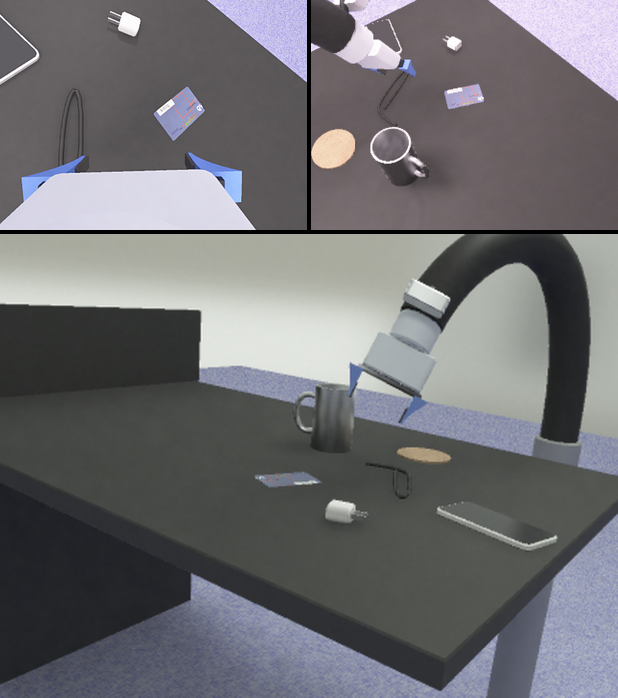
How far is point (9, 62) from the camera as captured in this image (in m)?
0.212

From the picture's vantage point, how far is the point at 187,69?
0.327 metres

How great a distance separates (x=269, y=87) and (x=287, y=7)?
6.871 ft

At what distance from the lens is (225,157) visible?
323 millimetres

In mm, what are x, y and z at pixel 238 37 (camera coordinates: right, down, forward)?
(191, -174, 401)

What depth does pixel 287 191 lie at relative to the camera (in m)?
0.366

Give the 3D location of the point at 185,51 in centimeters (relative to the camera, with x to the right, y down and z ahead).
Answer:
(5.9, -12.0, 33.3)

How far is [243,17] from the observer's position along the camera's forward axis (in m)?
1.519

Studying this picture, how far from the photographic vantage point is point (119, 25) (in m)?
0.272

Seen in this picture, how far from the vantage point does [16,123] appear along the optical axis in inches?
8.33

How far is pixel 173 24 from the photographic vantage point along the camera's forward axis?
33.4cm

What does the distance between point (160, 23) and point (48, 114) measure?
0.243 m

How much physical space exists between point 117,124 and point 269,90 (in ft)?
1.150

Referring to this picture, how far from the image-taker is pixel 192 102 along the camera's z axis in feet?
1.038

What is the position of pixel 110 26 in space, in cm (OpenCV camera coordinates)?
(-6.9, -14.3, 28.3)
